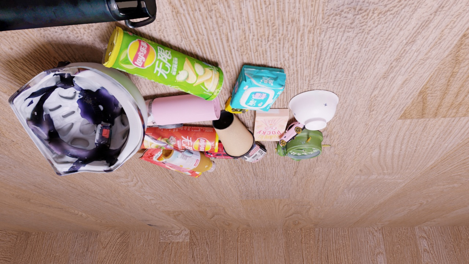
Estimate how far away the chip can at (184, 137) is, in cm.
93.0
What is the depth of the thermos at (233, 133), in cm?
89.4
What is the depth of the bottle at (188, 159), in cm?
103.4
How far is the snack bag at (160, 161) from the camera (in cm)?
109.4
